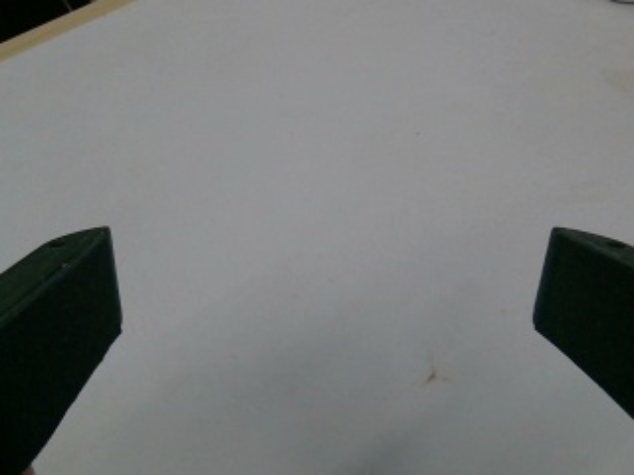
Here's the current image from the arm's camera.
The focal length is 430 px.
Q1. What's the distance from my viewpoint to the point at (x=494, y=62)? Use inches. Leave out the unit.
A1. 10.4

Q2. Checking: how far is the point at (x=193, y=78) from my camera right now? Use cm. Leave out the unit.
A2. 30.9

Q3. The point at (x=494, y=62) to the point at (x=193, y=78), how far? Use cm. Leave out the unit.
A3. 20.2

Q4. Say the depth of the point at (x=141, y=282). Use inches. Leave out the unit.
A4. 8.2

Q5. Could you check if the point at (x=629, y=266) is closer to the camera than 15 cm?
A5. yes

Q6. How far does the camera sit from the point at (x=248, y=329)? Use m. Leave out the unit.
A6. 0.186

